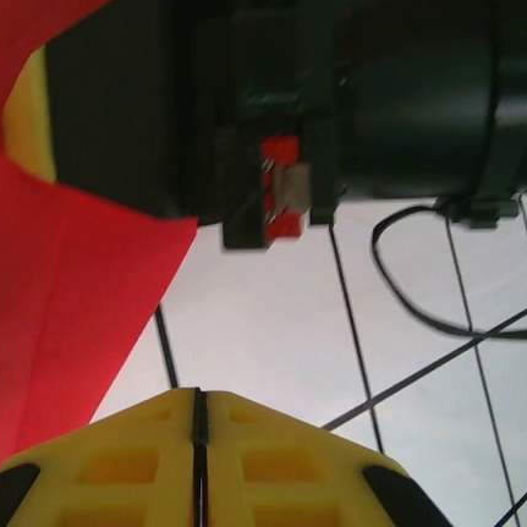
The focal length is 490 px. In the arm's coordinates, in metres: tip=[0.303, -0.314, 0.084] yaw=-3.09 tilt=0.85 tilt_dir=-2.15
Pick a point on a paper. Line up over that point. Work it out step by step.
Paper: at (15, 295)
Going straight down, the gripper lands at: (70, 378)
Gap right in the picture ≈ -0.019 m
Gap up in the picture ≈ 0.026 m
Picture right, in the arm's axes = (cos(yaw), sin(yaw)) = (cos(-3.09), sin(-3.09)) = (-0.999, -0.052)
Picture up, in the arm's axes = (-sin(yaw), cos(yaw)) = (0.052, -0.999)
Move = gap right × picture right + gap up × picture up = -0.019 × (-0.999, -0.052) + 0.026 × (0.052, -0.999) = (0.020, -0.025) m
Goal = tip + move = (0.303, -0.314) + (0.020, -0.025) = (0.323, -0.339) m
Length of the move = √(0.020² + (-0.025)²) = 0.032 m
Lined up already (within 0.02 m)? 0.032 ≥ 0.02, so no
